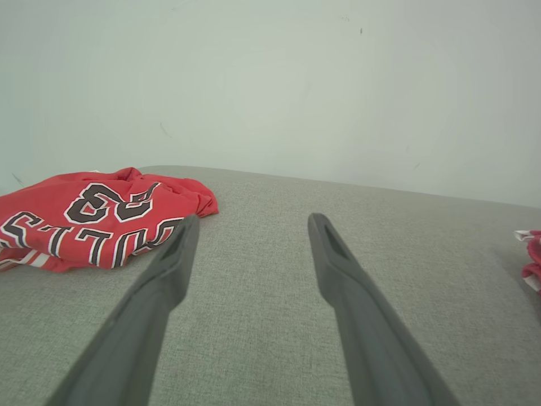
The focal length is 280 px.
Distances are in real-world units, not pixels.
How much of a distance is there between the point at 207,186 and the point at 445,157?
51.8 cm

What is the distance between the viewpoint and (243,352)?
19.3cm

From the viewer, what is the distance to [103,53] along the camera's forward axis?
55.7 centimetres

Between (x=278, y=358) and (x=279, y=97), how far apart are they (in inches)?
20.03

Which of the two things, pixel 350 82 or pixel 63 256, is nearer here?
pixel 63 256

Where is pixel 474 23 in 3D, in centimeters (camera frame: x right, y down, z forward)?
(36.4, -32.1, 50.7)

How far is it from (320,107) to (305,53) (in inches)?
4.20

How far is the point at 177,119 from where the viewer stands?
60.9cm

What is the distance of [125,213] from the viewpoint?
0.888 ft

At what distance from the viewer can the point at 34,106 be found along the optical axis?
61.2 cm

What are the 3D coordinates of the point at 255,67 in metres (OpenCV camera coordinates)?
(-0.032, -0.272, 0.557)

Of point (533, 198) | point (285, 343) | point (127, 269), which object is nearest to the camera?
point (285, 343)

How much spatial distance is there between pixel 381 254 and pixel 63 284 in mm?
314

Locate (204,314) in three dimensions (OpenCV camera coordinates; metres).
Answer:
(-0.054, 0.091, 0.214)

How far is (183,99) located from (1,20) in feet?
1.442

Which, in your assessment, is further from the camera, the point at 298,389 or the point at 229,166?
the point at 229,166

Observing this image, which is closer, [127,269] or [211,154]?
[127,269]

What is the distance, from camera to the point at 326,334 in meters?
0.211

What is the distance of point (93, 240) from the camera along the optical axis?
0.229m

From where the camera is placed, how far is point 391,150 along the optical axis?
61.2cm

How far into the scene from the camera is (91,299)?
21.7cm

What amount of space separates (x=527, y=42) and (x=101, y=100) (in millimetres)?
861

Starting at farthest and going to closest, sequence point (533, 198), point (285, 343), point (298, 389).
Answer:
point (533, 198) > point (285, 343) > point (298, 389)
